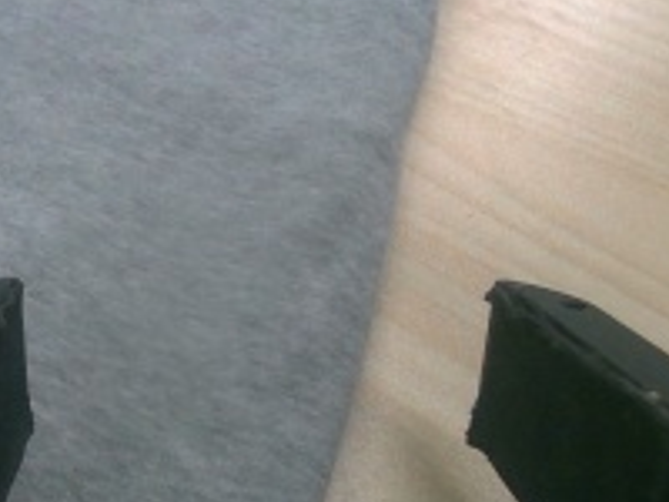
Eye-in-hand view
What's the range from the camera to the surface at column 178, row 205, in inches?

6

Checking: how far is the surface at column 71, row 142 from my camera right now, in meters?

0.15

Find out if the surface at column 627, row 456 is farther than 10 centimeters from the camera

no

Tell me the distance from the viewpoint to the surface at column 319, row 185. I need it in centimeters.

15

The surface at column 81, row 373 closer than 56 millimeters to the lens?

no

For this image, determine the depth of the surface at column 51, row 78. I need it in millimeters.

157

